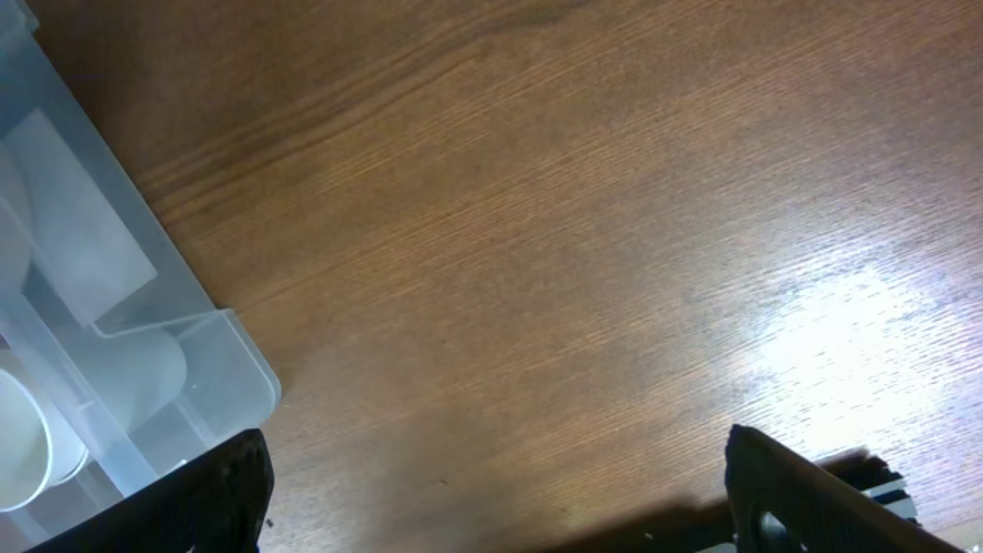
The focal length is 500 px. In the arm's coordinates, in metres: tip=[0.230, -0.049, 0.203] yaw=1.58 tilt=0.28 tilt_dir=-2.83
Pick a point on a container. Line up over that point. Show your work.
Container: at (100, 289)
Where the gripper would land: (519, 277)
Offset right in the image ≈ -0.277 m
Offset up in the image ≈ -0.012 m
Image right, in the arm's axes = (cos(yaw), sin(yaw)) = (cos(1.58), sin(1.58)) = (-0.009, 1.000)
Image up, in the arm's axes = (-sin(yaw), cos(yaw)) = (-1.000, -0.009)
Move = offset right * image right + offset up * image up = -0.277 * (-0.009, 1.000) + (-0.012) * (-1.000, -0.009) = (0.014, -0.277) m
Goal = tip + move = (0.230, -0.049) + (0.014, -0.277) = (0.244, -0.326) m
Length of the move = sqrt(0.014^2 + (-0.277)^2) = 0.277 m
Lined up already (within 0.02 m)? 0.277 >= 0.02, so no
